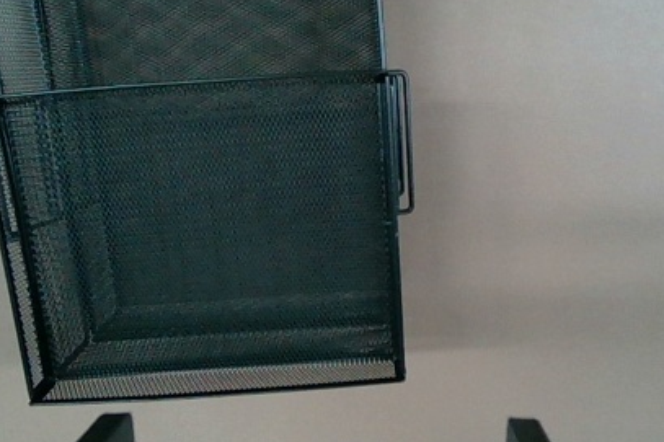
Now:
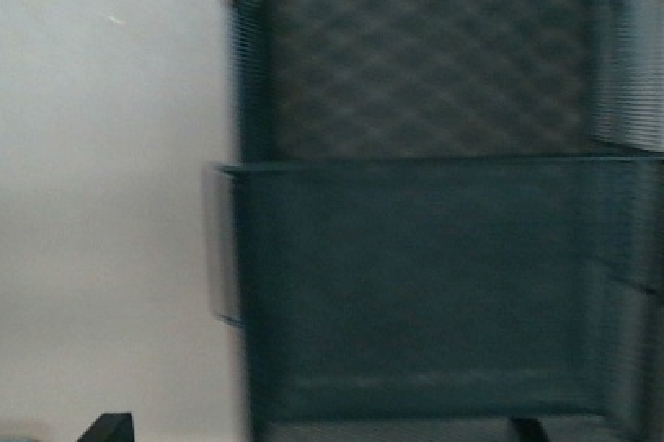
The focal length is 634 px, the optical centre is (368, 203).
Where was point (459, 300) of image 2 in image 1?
[269, 229]
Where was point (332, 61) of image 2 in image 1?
[133, 12]
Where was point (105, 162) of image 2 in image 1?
out of view
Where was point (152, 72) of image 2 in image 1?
out of view
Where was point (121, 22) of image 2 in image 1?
out of view
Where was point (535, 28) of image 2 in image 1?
out of view
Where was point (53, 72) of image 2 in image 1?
out of view
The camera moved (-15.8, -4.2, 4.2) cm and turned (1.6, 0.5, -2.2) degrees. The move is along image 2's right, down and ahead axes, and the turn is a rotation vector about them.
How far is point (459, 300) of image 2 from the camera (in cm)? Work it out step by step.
In image 1: (269, 229)
Lens distortion: small
Without the rotation = (269, 229) rotated by (-1.6, -0.5, 2.2) degrees = (262, 243)
Parallax in x = 262 − 459 = -197 px
Pixels from centre = 262 − 368 = -106 px
Depth = (focal length × move right − pixels from centre × move ahead) / parallax = (634 × (-15.8) − (-106) × 4.2) / (-197) = (-10017.2 − (-445.2)) / (-197) = -9572 / (-197) = 48.6 cm
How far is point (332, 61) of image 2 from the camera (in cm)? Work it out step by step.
In image 1: (133, 12)
Lens distortion: small
Without the rotation = (133, 12) rotated by (-1.6, -0.5, 2.2) degrees = (136, 22)
Parallax in x = 136 − 332 = -196 px
Pixels from centre = 136 − 368 = -232 px
Depth = (focal length × move right − pixels from centre × move ahead) / parallax = (634 × (-15.8) − (-232) × 4.2) / (-196) = (-10017.2 − (-974.4)) / (-196) = -9042.8 / (-196) = 46.1 cm
